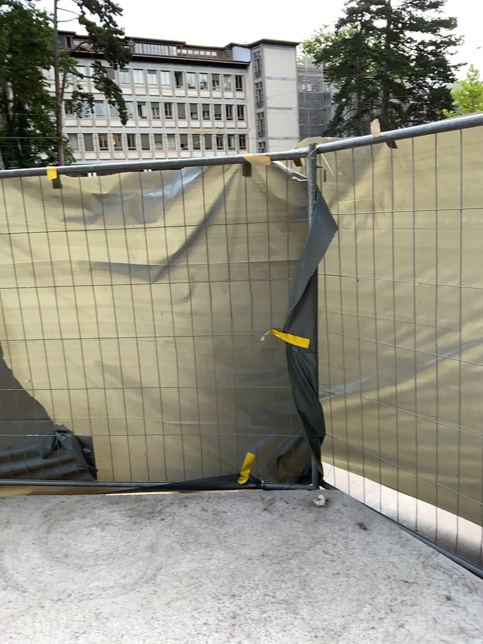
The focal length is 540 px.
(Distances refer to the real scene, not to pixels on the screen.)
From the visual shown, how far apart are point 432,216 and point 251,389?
4.31 feet

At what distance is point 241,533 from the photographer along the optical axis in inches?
96.6

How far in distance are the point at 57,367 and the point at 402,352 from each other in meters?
2.01

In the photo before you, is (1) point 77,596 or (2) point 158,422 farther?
(2) point 158,422

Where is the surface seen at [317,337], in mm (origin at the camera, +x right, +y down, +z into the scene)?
(390, 89, 2805)

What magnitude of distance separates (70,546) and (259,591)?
959mm

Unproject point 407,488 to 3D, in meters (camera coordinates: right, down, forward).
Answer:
(0.92, 0.93, 2.98)

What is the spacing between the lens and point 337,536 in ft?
7.77

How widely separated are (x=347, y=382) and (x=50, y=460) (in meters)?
1.82

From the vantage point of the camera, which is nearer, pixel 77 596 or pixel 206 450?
pixel 77 596

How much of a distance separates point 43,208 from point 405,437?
2.31m

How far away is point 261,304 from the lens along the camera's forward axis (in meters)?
2.80

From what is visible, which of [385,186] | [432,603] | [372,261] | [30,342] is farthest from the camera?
[30,342]

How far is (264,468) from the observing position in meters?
3.07

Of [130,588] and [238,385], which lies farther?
[238,385]

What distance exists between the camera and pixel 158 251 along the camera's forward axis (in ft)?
9.26

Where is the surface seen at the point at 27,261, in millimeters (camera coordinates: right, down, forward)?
(-1212, -330, 3023)

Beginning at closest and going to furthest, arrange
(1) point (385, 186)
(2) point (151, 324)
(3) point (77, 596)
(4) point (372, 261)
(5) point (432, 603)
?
(5) point (432, 603), (3) point (77, 596), (1) point (385, 186), (4) point (372, 261), (2) point (151, 324)

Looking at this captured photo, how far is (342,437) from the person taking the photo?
3213 mm

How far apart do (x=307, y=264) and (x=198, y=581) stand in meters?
1.49

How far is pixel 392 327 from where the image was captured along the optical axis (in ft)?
9.29

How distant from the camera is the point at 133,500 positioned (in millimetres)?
2871

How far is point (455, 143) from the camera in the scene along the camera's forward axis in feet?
6.72
